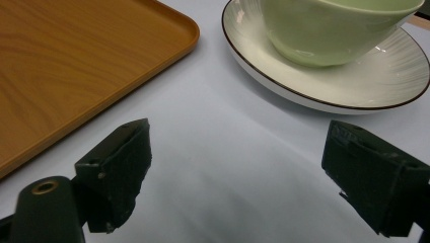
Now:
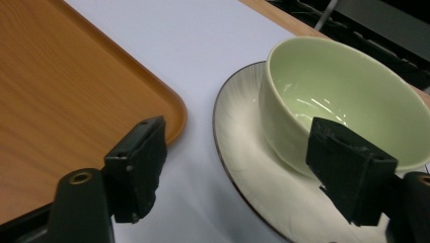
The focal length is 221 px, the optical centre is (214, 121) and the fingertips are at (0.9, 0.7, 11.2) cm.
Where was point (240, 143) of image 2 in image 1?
[250, 52]
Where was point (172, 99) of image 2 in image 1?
[185, 22]
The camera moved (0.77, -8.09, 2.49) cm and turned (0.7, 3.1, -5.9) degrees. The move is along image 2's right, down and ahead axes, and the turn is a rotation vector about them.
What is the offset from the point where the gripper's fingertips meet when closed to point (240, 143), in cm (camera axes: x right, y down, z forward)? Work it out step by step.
Match in image 1: (250, 52)
Lens distortion: small
With the camera's turn undone = (250, 52) rotated by (-0.7, -3.1, 5.9) degrees = (244, 59)
Shift in y = 59 - 143 = -84 px
Pixels from centre = 59 - 121 = -62 px
Depth = (focal length · move down - pixels from centre · move ahead) / shift = (221 · (-8.09) - (-62) · 2.49) / (-84) = (-1787.89 - (-154.38)) / (-84) = -1633.51 / (-84) = 19.4 cm
Right of the camera = (x - centre x) · depth / focal length = (240 - 214) · 19.4 / 221 = 2.3 cm
Down from the camera = (y - centre y) · depth / focal length = (143 - 121) · 19.4 / 221 = 1.9 cm
Offset = (right, down, depth) - fingertips = (2.3, 1.9, 19.4) - (0.9, 0.7, 11.2) = (1.4, 1.2, 8.2) cm
Would closing now pinch that exact spot? no
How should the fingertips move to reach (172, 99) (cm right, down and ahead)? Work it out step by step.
Match in image 1: (185, 22)
Lens distortion: small
With the camera's turn undone = (185, 22) rotated by (-0.7, -3.1, 5.9) degrees = (183, 21)
Shift in y = 21 - 99 = -78 px
Pixels from centre = 21 - 121 = -100 px
Depth = (focal length · move down - pixels from centre · move ahead) / shift = (221 · (-8.09) - (-100) · 2.49) / (-78) = (-1787.89 - (-249)) / (-78) = -1538.89 / (-78) = 19.7 cm
Right of the camera = (x - centre x) · depth / focal length = (172 - 214) · 19.7 / 221 = -3.7 cm
Down from the camera = (y - centre y) · depth / focal length = (99 - 121) · 19.7 / 221 = -2.0 cm
Offset = (right, down, depth) - fingertips = (-3.7, -2.0, 19.7) - (0.9, 0.7, 11.2) = (-4.6, -2.7, 8.5) cm
Would closing now pinch that exact spot? no
